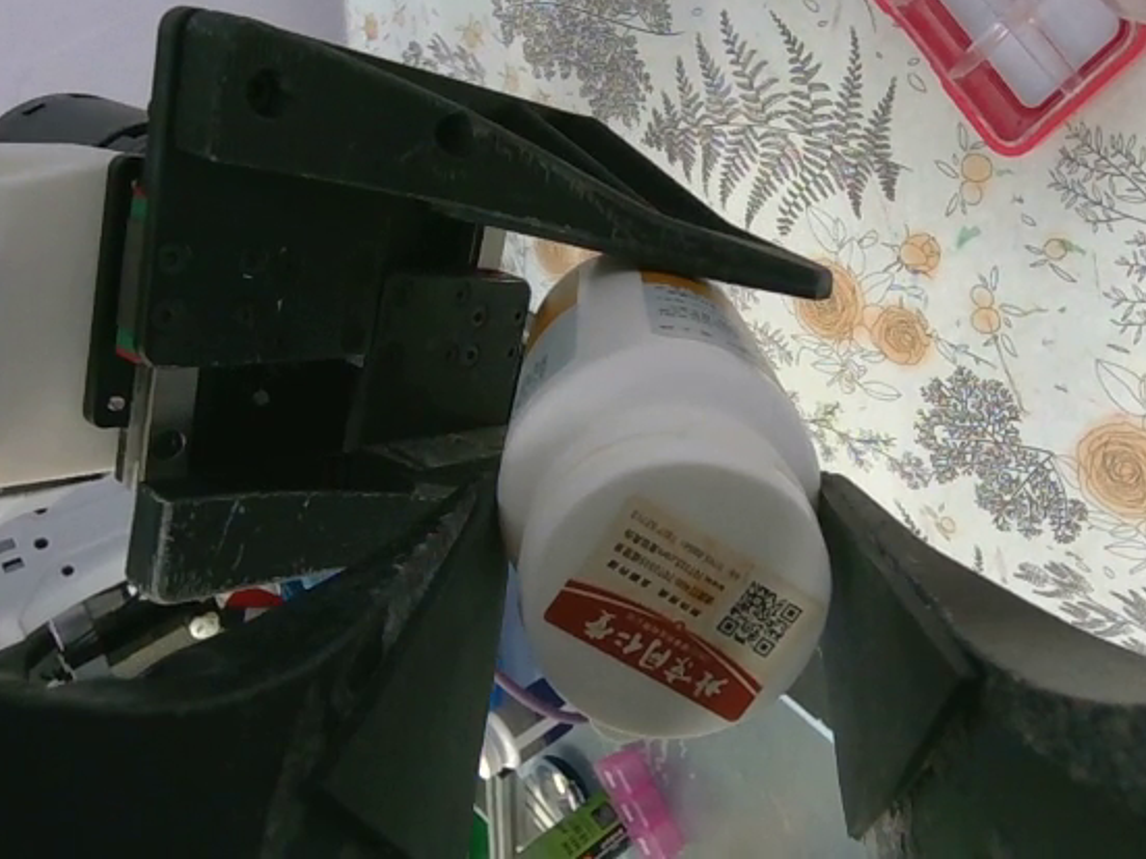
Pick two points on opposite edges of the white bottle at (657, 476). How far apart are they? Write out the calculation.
Actual size ≈ 8.1 cm
Opposite edges: (637, 270), (684, 735)
Size in the image = √((684 − 637)² + (735 − 270)²) = 467 px
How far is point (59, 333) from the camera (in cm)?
15.2
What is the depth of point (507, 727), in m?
0.721
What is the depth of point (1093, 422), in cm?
34.2
